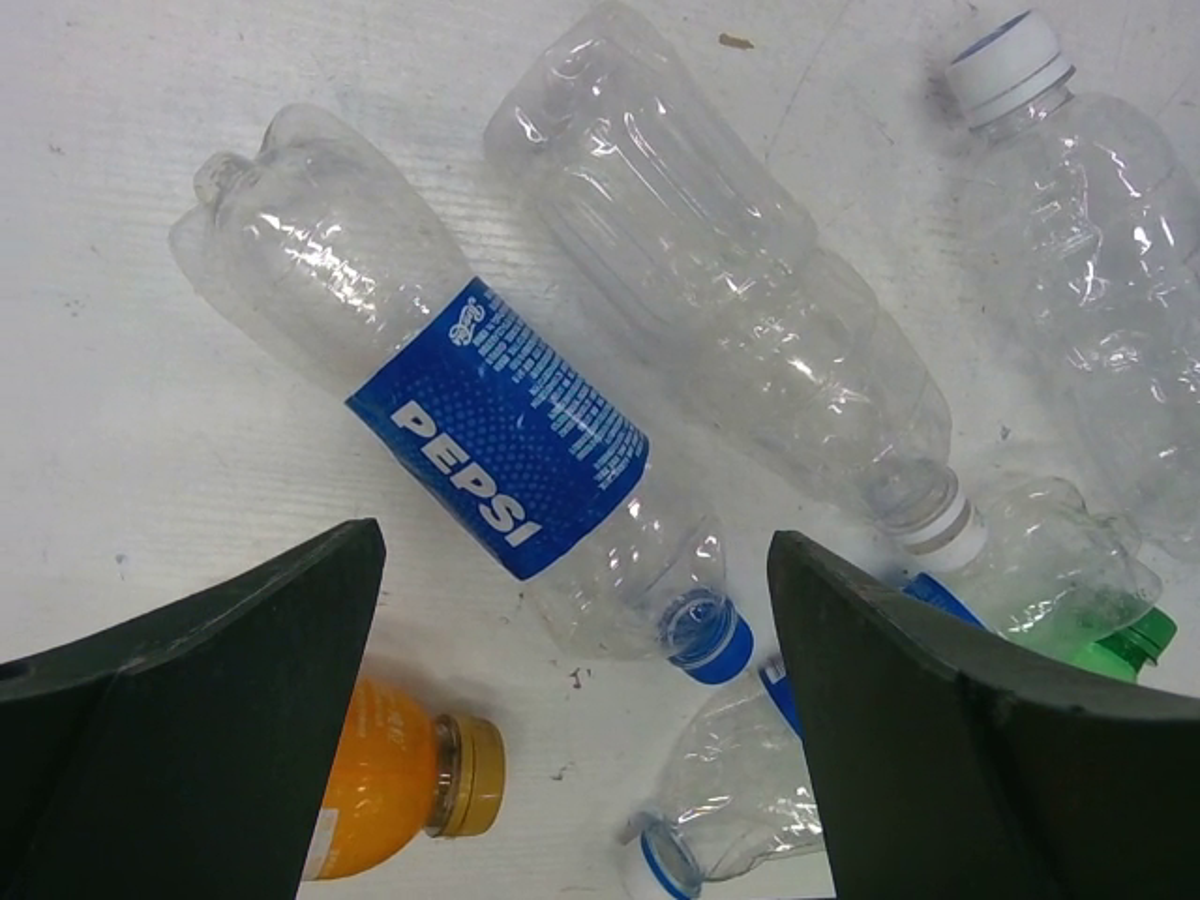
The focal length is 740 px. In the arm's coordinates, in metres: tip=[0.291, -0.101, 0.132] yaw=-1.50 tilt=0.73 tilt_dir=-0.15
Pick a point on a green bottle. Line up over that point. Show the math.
Green bottle: pixel (1118, 657)
Spot straight below the gripper: (537, 478)
Error right in the picture ≈ 0.235 m
Error up in the picture ≈ -0.084 m
Picture right, in the arm's axes = (cos(yaw), sin(yaw)) = (cos(-1.50), sin(-1.50)) = (0.071, -0.997)
Picture up, in the arm's axes = (-sin(yaw), cos(yaw)) = (0.997, 0.071)
Move = error right · picture right + error up · picture up = 0.235 · (0.071, -0.997) + (-0.084) · (0.997, 0.071) = (-0.067, -0.240) m
Goal = tip + move = (0.291, -0.101) + (-0.067, -0.240) = (0.224, -0.341) m
Length of the move = √((-0.067)² + (-0.240)²) = 0.249 m
Lined up already (within 0.02 m)? 0.249 ≥ 0.02, so no
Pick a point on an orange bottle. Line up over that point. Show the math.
Orange bottle: pixel (409, 773)
Spot straight below the gripper: (537, 478)
Error right in the picture ≈ -0.040 m
Error up in the picture ≈ -0.097 m
Picture right, in the arm's axes = (cos(yaw), sin(yaw)) = (cos(-1.50), sin(-1.50)) = (0.071, -0.997)
Picture up, in the arm's axes = (-sin(yaw), cos(yaw)) = (0.997, 0.071)
Move = error right · picture right + error up · picture up = -0.040 · (0.071, -0.997) + (-0.097) · (0.997, 0.071) = (-0.100, 0.033) m
Goal = tip + move = (0.291, -0.101) + (-0.100, 0.033) = (0.191, -0.068) m
Length of the move = √((-0.100)² + 0.033²) = 0.105 m
Lined up already (within 0.02 m)? 0.105 ≥ 0.02, so no
